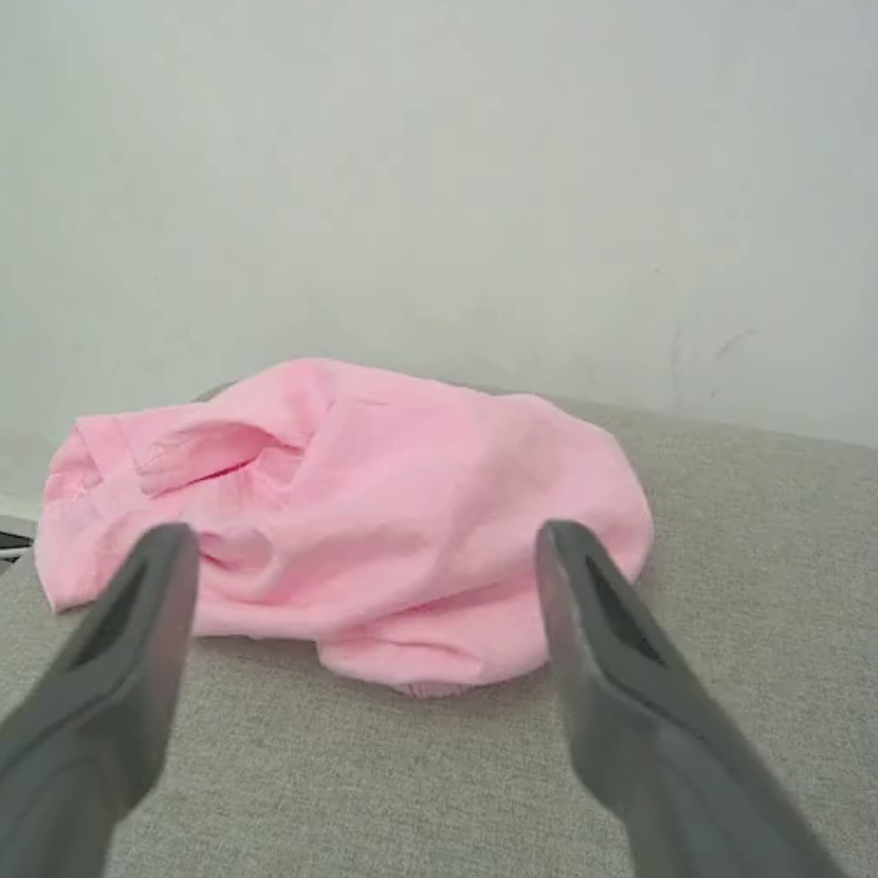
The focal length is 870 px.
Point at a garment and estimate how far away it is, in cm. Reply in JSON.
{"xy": [368, 482], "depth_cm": 29.1}
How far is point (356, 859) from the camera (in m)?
0.246
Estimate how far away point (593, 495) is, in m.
0.300
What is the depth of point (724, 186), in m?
0.557
